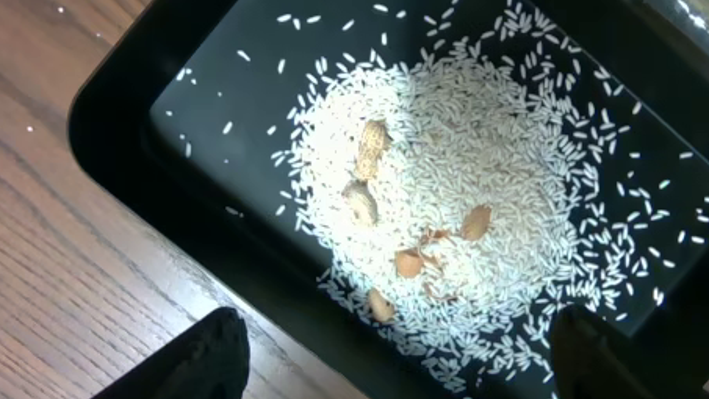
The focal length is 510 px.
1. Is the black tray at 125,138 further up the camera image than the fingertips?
yes
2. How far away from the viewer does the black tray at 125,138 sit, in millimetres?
about 225 mm
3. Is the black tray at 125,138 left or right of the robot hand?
left
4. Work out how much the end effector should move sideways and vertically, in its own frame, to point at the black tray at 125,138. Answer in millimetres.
119 mm left and 20 mm down
